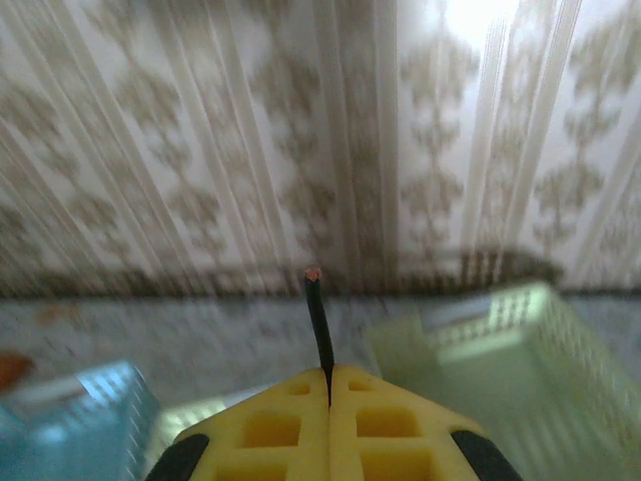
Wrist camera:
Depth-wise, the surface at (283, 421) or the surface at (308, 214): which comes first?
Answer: The surface at (283, 421)
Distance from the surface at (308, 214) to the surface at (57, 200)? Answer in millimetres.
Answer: 324 millimetres
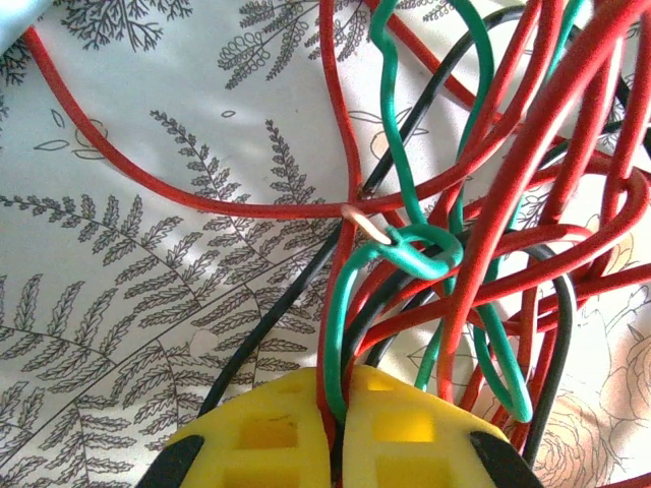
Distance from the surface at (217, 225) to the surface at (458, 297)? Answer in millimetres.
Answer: 60 millimetres
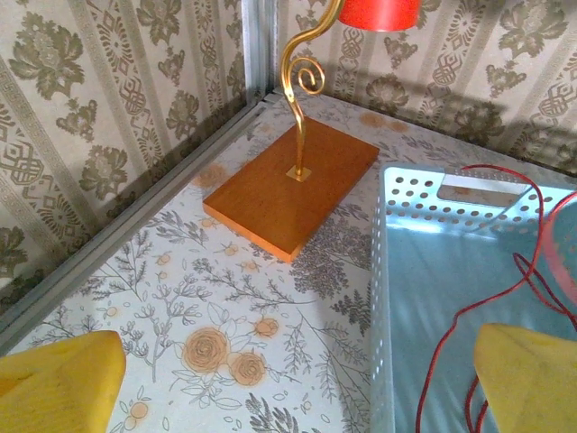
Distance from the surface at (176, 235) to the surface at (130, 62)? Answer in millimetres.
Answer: 199 millimetres
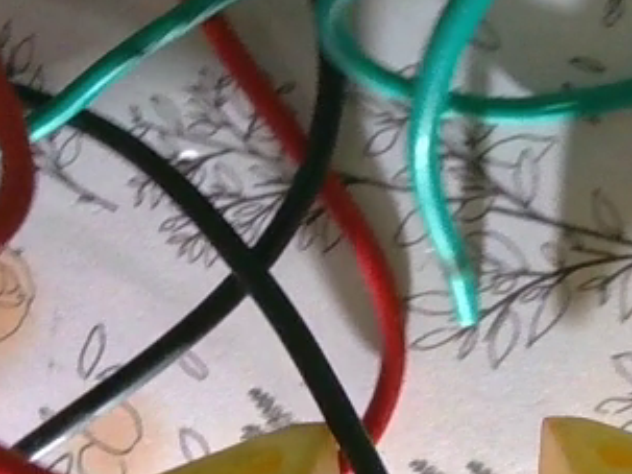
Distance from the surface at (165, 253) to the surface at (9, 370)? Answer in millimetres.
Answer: 28 millimetres
